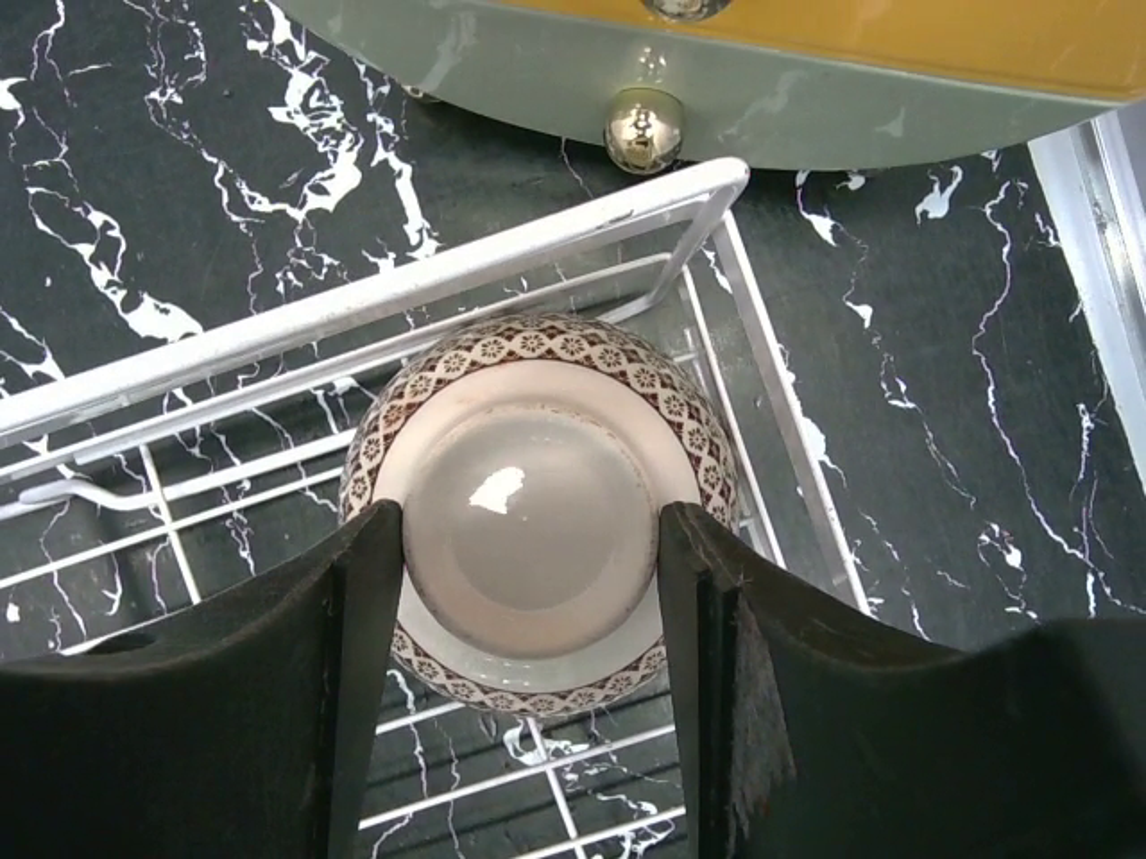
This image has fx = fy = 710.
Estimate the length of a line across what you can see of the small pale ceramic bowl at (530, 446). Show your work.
Actual span ≈ 9.5 cm
Edge pixels: (442, 691), (615, 327)
Span in pixels = √((615 − 442)² + (691 − 327)²) = 403 px
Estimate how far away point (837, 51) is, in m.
0.157
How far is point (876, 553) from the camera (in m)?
0.254
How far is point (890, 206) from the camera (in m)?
0.250
